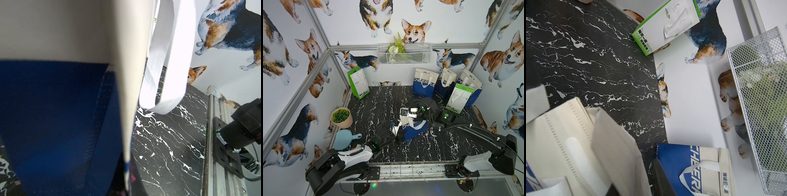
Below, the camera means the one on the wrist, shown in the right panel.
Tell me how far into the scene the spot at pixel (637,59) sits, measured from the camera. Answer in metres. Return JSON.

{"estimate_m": 0.540}

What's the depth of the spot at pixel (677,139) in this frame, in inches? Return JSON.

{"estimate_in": 23.8}

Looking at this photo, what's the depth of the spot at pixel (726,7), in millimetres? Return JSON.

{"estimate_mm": 510}

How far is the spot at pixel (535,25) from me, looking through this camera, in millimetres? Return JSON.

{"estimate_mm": 248}

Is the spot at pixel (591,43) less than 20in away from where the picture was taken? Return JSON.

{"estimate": true}

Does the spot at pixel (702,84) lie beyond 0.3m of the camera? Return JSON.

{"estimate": true}

